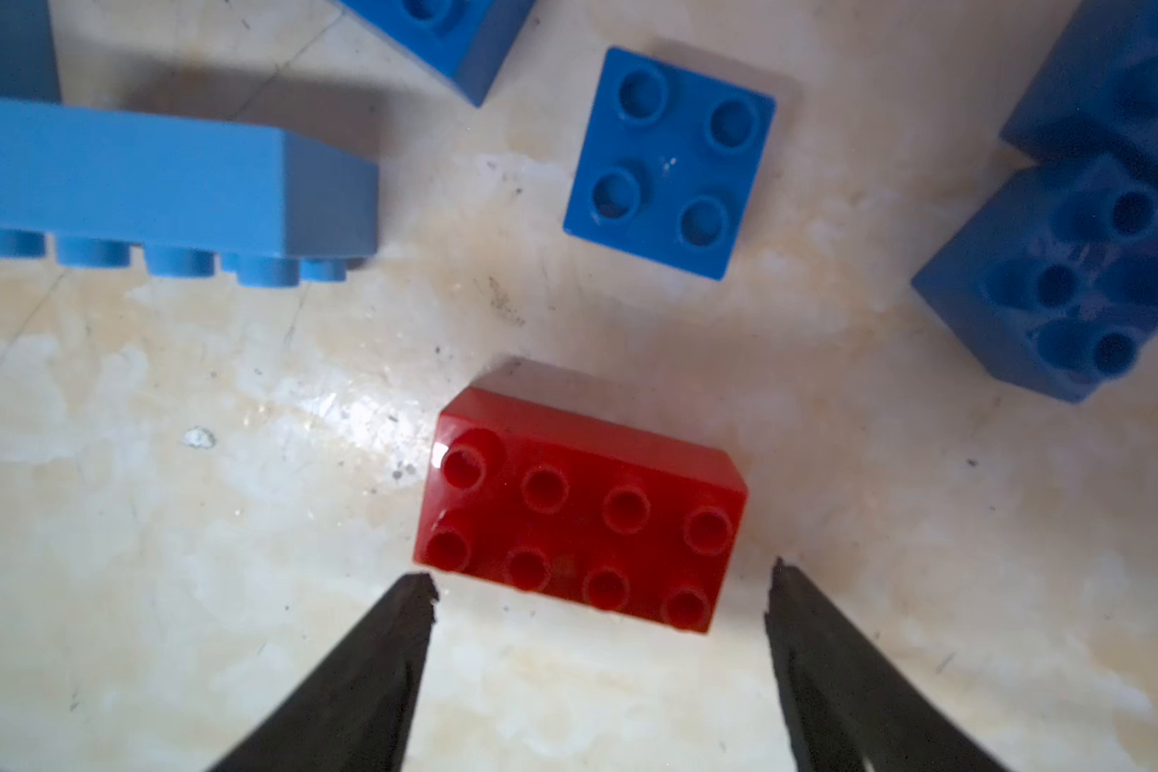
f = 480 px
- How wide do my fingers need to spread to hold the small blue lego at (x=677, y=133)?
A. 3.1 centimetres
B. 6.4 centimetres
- A.
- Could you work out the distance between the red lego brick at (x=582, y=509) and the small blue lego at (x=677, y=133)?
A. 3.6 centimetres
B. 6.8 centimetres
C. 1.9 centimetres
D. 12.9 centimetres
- B.
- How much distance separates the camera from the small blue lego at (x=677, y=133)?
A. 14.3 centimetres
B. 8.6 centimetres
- B.
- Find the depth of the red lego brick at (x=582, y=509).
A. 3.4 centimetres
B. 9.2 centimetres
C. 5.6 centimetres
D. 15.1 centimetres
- B.
